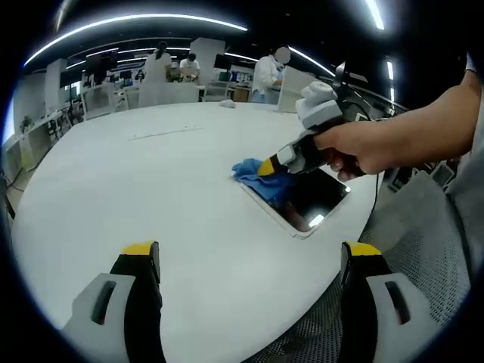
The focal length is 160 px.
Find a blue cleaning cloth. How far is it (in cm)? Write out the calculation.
Pixel: (271, 187)
Edges: (233, 167), (285, 191)
Apparent size = sqrt((285 - 233)^2 + (191 - 167)^2) = 57 px
Actual size ≈ 11.4 cm
Distance = focal length * actual size / apparent size = 160 * 11.4 / 57 = 32.0 cm
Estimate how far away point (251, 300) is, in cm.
14.3
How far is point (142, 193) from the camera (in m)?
0.250
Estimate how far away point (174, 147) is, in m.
0.419
